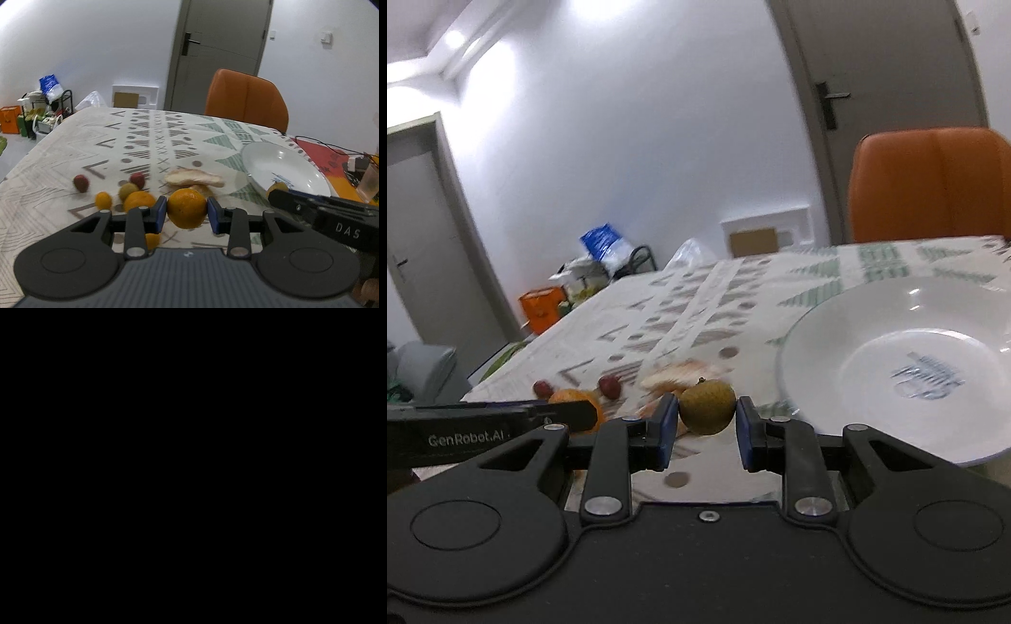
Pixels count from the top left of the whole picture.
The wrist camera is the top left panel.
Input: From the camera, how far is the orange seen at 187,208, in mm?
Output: 129 mm
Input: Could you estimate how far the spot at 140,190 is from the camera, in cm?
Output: 24.7 cm
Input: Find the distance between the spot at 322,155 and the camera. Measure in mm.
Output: 532 mm
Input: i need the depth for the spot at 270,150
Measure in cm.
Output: 37.3 cm
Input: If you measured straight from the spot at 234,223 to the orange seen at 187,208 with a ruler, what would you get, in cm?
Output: 5.1 cm
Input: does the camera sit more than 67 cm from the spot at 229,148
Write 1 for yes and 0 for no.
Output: 0
